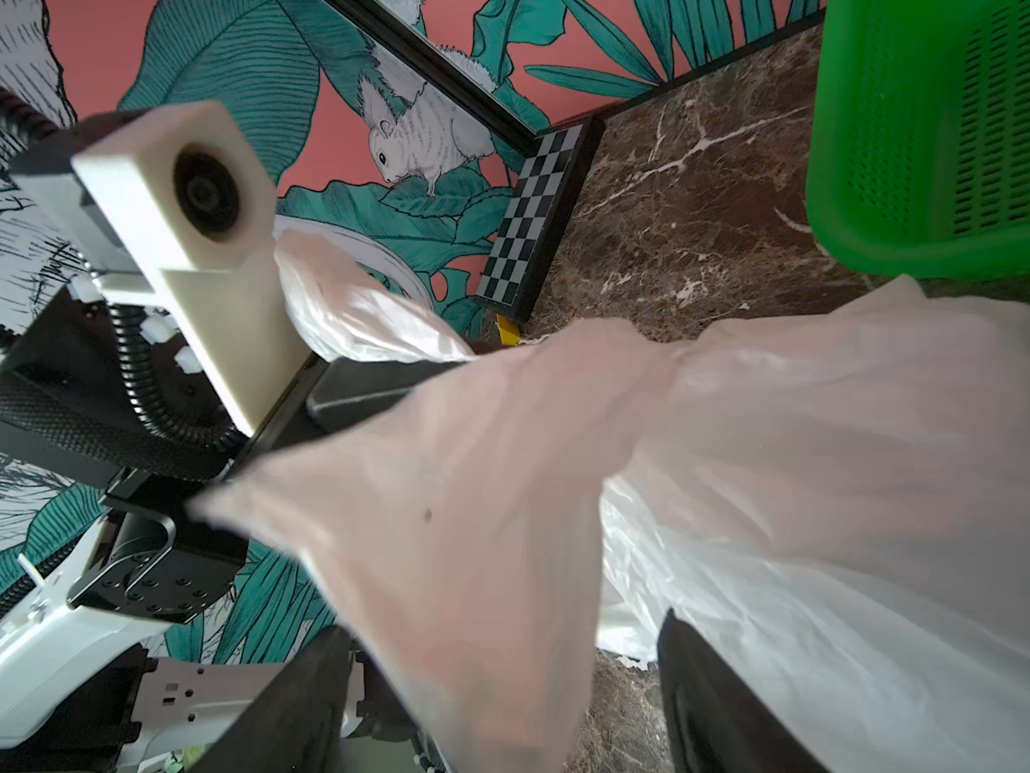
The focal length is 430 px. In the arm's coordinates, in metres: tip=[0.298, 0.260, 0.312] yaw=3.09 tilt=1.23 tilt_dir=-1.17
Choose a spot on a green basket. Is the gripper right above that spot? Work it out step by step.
Green basket: pixel (964, 167)
Going straight down, the gripper lands at: (893, 672)
Offset right in the image ~ 0.143 m
Offset up in the image ~ 0.268 m
Image right, in the arm's axes = (cos(yaw), sin(yaw)) = (cos(3.09), sin(3.09)) = (-0.999, 0.052)
Image up, in the arm's axes = (-sin(yaw), cos(yaw)) = (-0.052, -0.999)
Move = offset right * image right + offset up * image up = 0.143 * (-0.999, 0.052) + 0.268 * (-0.052, -0.999) = (-0.157, -0.260) m
New position = tip + move = (0.298, 0.260) + (-0.157, -0.260) = (0.141, 0.000) m
Distance to move = sqrt((-0.157)**2 + (-0.260)**2) = 0.304 m
Lined up (within 0.02 m)? 0.304 >= 0.02, so no
